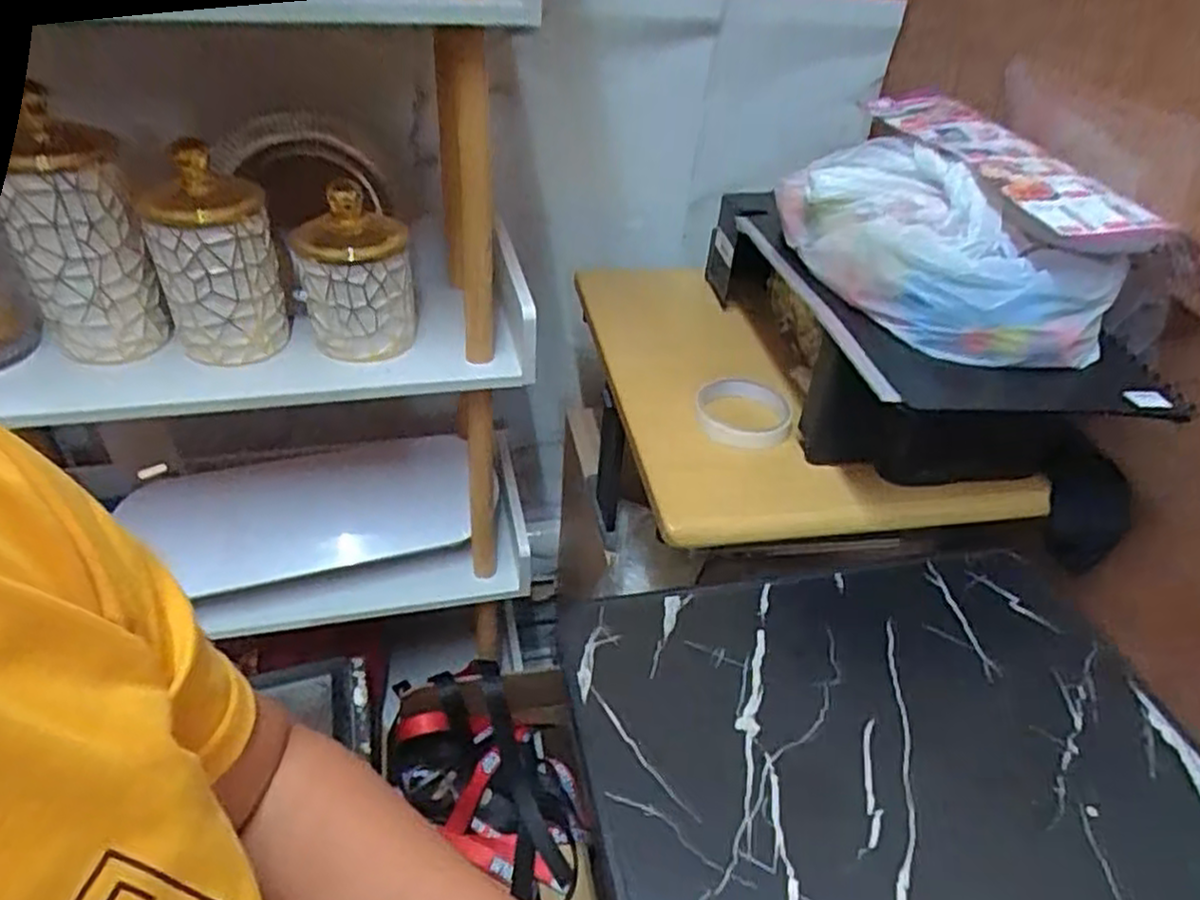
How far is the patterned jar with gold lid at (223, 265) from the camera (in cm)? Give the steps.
Endpoints: (180, 137), (240, 366)
Physical span ≈ 22.9 cm
Apparent span = √((240 - 180)² + (366 - 137)²) = 237 px
Focal length ≈ 750 px
Depth = focal length · physical span / apparent span = 750 · 22.9 / 237 = 72.5 cm
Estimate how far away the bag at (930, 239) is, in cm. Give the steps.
Endpoints: (785, 176), (1100, 357)
Physical span ≈ 30.5 cm
Apparent span = √((1100 - 785)² + (357 - 176)²) = 363 px
Depth = focal length · physical span / apparent span = 750 · 30.5 / 363 = 63.0 cm
